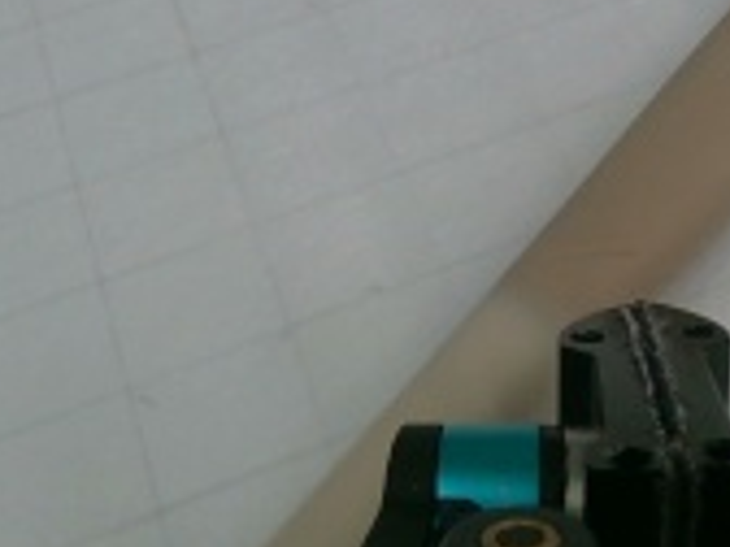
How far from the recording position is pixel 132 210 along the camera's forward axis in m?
0.158

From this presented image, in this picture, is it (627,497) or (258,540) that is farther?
(258,540)

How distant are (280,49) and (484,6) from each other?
0.117 feet

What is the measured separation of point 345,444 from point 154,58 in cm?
8.3

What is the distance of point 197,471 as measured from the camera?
131mm

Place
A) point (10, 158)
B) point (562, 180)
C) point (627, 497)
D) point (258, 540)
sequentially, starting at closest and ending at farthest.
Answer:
point (627, 497) → point (258, 540) → point (562, 180) → point (10, 158)

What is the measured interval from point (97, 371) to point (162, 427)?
0.047ft

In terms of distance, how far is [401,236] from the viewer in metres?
0.145

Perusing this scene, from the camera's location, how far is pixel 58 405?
0.463 feet

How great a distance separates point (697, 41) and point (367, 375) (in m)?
0.079

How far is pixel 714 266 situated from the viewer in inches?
5.15

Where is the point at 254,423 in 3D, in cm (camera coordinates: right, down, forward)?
(-1.5, 2.1, 13.3)

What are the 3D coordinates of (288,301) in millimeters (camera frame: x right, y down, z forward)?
(-10, 4, 143)

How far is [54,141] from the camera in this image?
0.553 ft

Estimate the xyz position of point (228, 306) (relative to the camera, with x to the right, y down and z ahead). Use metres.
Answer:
(-0.019, 0.005, 0.145)

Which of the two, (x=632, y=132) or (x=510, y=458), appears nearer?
(x=510, y=458)

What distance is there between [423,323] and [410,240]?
0.048ft

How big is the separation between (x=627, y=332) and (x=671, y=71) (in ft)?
0.259

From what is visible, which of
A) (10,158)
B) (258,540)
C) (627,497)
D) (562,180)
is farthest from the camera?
(10,158)

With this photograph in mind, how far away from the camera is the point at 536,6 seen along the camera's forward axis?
163mm

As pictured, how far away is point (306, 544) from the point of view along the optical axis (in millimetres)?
103

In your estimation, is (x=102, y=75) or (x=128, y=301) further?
(x=102, y=75)

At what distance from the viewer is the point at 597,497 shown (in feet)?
0.228
